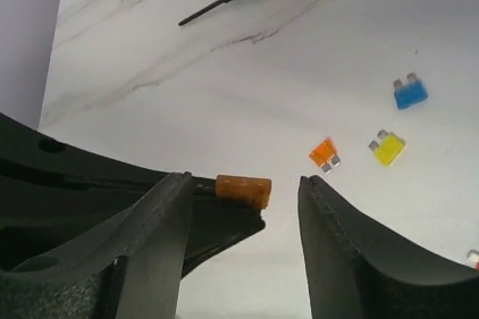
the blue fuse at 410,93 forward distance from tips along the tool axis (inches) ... 4.6
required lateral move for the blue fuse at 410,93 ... right
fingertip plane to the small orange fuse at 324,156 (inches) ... 4.4
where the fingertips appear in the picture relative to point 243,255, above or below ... above
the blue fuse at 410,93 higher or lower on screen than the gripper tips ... higher
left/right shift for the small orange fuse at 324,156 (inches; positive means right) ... 2.2
